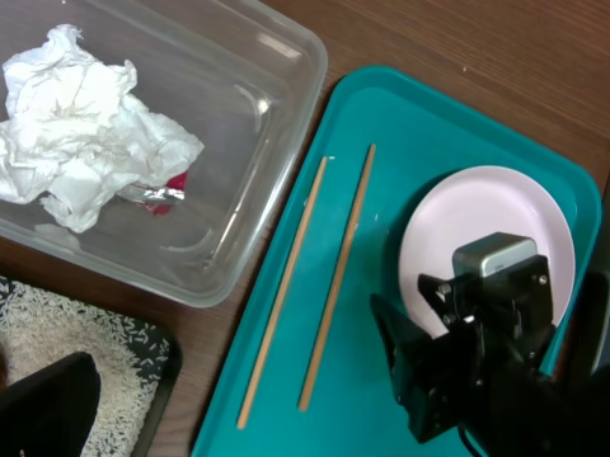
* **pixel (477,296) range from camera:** 22.3cm
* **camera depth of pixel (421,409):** 24.6cm
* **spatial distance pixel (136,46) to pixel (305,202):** 18.6cm
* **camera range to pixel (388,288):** 37.9cm
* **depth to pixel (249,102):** 34.7cm
